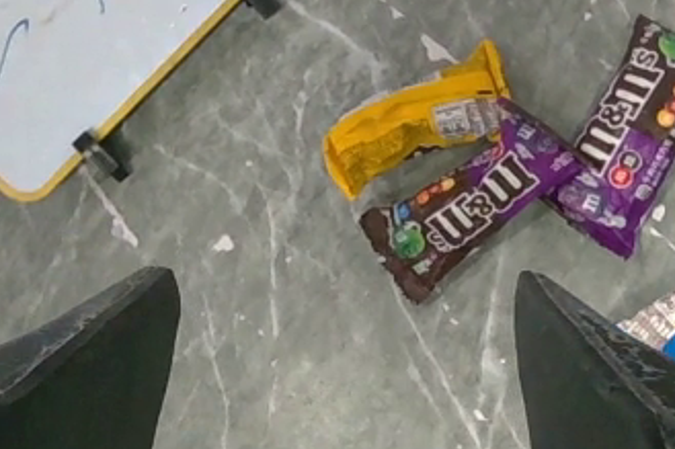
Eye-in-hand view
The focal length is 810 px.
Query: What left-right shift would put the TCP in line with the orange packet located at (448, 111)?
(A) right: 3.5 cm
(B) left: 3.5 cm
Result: A
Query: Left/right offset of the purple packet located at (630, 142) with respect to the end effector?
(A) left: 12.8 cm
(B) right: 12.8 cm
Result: B
